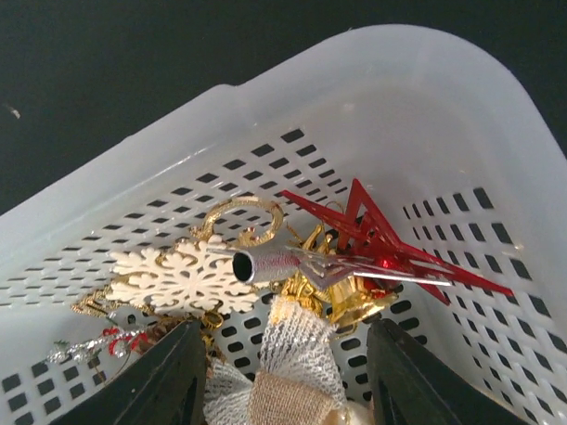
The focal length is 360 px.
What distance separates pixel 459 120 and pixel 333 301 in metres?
0.103

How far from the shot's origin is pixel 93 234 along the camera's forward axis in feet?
0.420

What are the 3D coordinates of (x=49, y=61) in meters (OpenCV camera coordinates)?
(-0.162, -0.104, 0.245)

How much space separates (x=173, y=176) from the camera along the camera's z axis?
111mm

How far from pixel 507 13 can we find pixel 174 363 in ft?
0.691

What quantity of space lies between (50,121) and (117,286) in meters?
0.150

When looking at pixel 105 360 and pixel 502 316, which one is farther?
pixel 105 360

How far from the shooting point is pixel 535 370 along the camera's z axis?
114 mm

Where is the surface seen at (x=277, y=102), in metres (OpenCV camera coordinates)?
(-0.002, -0.029, 0.097)

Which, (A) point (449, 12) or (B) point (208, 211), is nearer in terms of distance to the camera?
(B) point (208, 211)

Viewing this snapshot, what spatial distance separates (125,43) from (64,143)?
0.263 ft

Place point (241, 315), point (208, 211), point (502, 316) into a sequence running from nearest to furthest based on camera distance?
1. point (502, 316)
2. point (208, 211)
3. point (241, 315)

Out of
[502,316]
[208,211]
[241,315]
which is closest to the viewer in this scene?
[502,316]

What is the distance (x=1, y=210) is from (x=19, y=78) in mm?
97

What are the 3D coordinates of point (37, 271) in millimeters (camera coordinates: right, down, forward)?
(-99, 24, 143)

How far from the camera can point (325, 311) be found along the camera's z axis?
17.4cm

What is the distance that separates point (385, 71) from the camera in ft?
0.293

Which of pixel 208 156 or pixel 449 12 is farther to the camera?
pixel 449 12

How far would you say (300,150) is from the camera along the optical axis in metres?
0.120

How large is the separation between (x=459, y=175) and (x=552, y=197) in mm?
26

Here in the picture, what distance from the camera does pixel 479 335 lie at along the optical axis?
14.7 centimetres

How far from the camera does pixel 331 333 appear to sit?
17.0 cm

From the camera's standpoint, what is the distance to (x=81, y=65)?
0.781ft
